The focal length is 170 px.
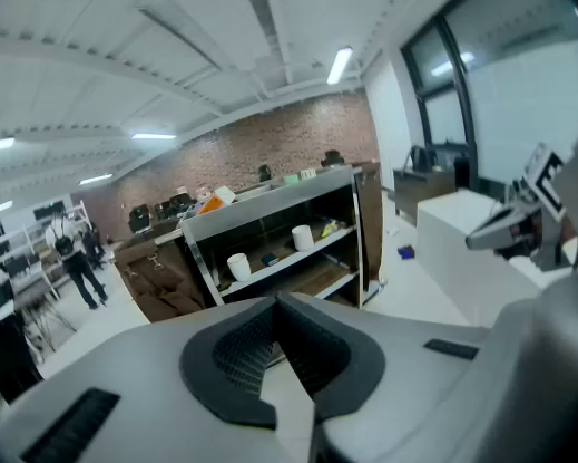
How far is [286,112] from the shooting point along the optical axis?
10.868 ft

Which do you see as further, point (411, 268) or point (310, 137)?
point (310, 137)

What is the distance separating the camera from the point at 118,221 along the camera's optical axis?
4048 mm

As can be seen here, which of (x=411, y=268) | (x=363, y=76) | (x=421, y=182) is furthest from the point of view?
(x=363, y=76)

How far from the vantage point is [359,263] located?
3.087 feet

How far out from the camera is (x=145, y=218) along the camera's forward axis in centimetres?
261.7

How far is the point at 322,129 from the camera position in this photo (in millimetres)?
3454

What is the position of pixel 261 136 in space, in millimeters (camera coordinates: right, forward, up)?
(-627, 3517, 2211)

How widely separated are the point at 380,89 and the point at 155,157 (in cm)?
577.9

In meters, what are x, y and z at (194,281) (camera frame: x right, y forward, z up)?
(-0.336, 0.545, -0.187)

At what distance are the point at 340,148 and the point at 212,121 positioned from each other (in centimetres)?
319.2

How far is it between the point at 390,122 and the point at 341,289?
3440 millimetres

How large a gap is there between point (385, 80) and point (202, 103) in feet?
11.787

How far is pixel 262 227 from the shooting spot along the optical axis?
1072 millimetres

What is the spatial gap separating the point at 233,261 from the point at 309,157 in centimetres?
363.7

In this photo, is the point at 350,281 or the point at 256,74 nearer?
the point at 350,281

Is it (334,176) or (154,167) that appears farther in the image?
(154,167)

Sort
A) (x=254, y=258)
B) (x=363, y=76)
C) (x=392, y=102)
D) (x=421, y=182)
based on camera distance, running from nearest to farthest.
(x=254, y=258) → (x=421, y=182) → (x=392, y=102) → (x=363, y=76)

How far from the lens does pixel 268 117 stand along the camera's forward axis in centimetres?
335.9

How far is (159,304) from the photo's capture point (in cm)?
50.4

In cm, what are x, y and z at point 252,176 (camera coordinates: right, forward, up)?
(-87.6, 382.9, 131.2)

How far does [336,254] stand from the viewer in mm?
1121

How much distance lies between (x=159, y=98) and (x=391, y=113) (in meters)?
4.252
